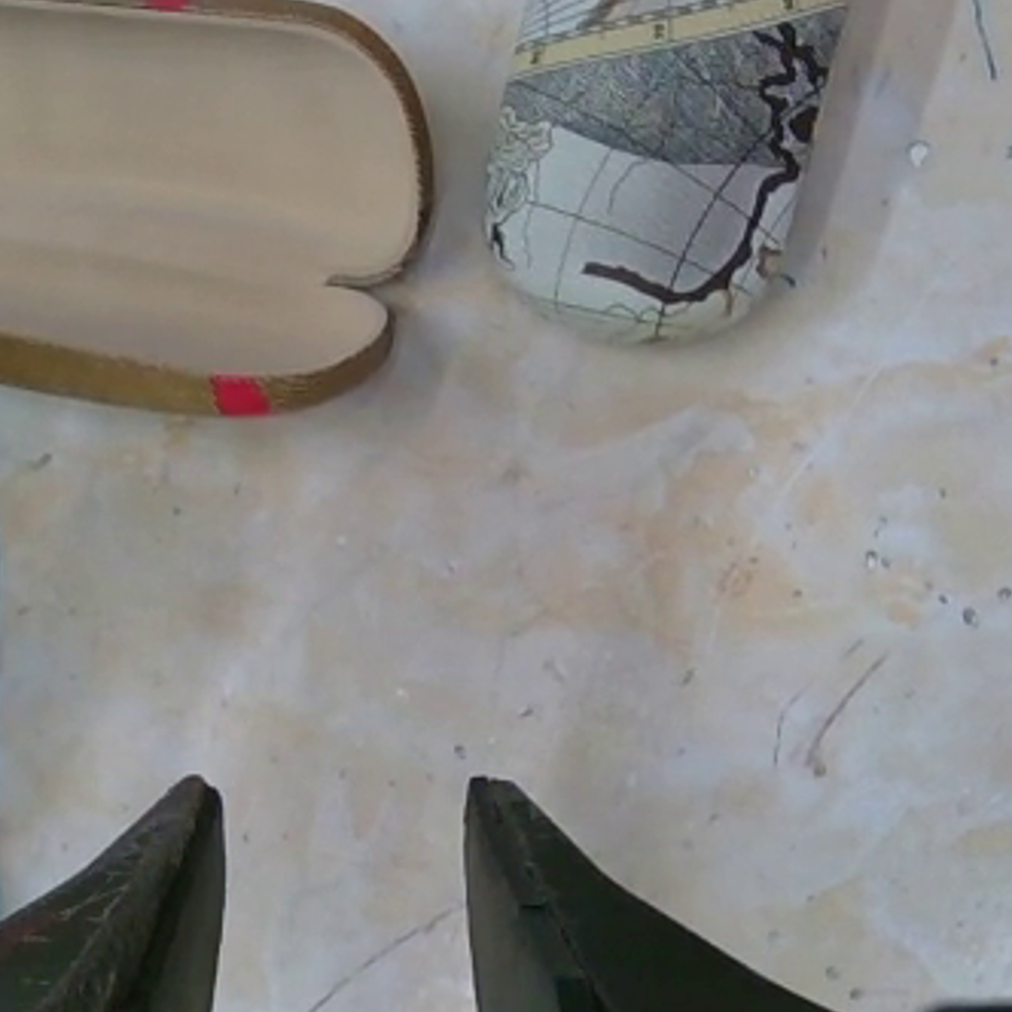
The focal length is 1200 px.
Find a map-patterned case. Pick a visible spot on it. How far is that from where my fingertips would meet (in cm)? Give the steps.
Where the fingertips would meet: pixel (351, 800), depth ~ 14.9 cm
Map-patterned case: pixel (681, 19), depth ~ 21.9 cm
Ahead = object depth - fingertip depth = 21.9 - 14.9 = 7.0 cm
Right of the fingertips ~ 5.9 cm
Down from the fingertips ~ -13.4 cm
Distance = sqrt(ahead**2 + right**2 + down**2) = sqrt(7.0**2 + 5.9**2 + (-13.4)**2) = 16.2 cm
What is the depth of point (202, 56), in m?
0.247
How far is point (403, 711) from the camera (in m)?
0.264
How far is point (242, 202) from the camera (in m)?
0.286
